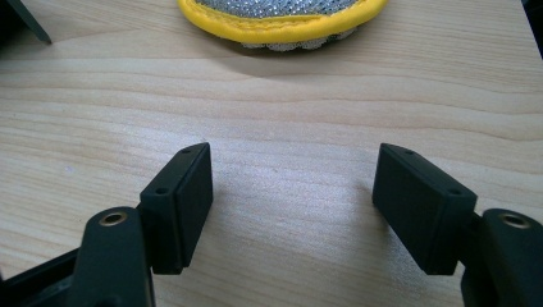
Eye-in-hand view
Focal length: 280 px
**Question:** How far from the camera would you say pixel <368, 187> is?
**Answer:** 4.3 inches

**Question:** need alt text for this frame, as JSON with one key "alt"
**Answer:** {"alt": "Open black gripper fingers above a light wood-grain surface, with a yellow-edged silvery item partly visible at the top"}

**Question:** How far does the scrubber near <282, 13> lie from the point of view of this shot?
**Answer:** 4.7 inches

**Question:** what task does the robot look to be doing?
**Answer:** It may be about to pick something up from the tabletop, but the open, empty gripper doesn't make the exact task clear.

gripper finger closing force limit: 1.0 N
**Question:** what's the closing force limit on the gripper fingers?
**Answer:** 1.0 N

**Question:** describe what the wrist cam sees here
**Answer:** Two black gripper fingers come in from the lower corners, open, over a light wood-grain surface. At the top edge is part of a silvery, sparkly textured item with yellow trim. Bits of dark objects also show in the upper corners.

